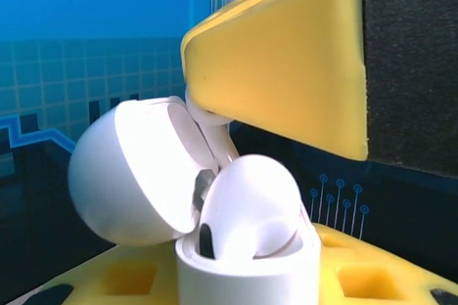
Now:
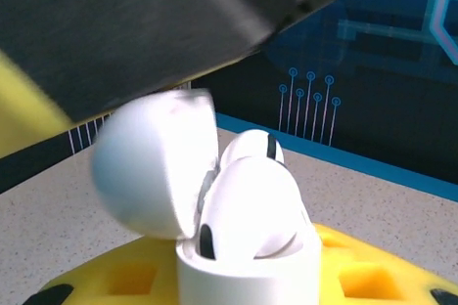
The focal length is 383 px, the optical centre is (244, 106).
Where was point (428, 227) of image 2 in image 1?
out of view
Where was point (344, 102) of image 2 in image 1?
[372, 210]
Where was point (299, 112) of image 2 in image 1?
[329, 217]
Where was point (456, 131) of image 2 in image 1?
out of view
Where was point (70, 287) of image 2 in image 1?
on the gripper
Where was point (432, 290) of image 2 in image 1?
on the gripper
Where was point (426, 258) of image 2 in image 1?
out of view
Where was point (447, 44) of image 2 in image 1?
out of view
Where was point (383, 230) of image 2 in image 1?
out of view
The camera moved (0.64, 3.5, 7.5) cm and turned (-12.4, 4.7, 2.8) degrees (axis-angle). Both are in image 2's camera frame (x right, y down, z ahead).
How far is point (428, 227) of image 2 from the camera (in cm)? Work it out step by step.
Match in image 1: out of view, so can't triangulate
Depth ≈ 54.2 cm
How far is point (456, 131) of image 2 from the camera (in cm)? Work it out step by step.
Match in image 1: out of view, so can't triangulate
Depth ≈ 61.8 cm
